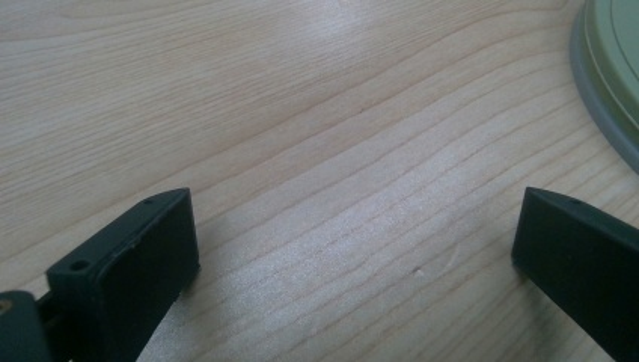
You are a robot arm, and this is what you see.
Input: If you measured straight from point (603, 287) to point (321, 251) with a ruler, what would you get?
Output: 0.064 metres
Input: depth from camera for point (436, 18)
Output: 0.140 metres
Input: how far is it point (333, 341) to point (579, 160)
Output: 0.100 metres
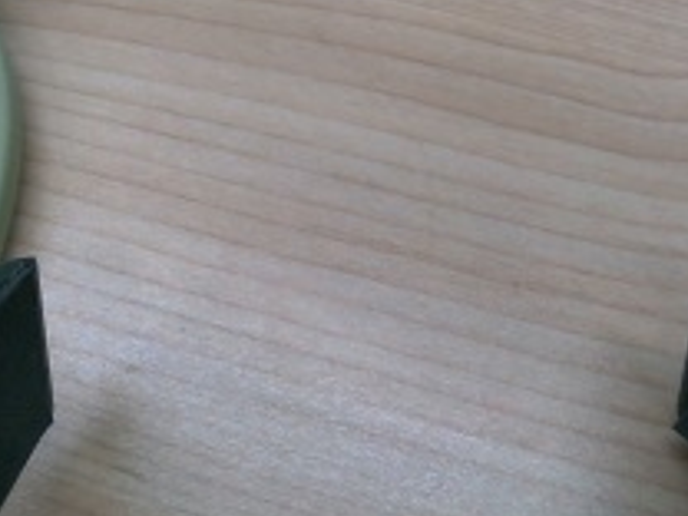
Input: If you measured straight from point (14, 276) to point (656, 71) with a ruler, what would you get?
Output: 0.114 metres
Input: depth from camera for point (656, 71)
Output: 0.133 metres
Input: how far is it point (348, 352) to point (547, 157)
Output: 0.049 metres
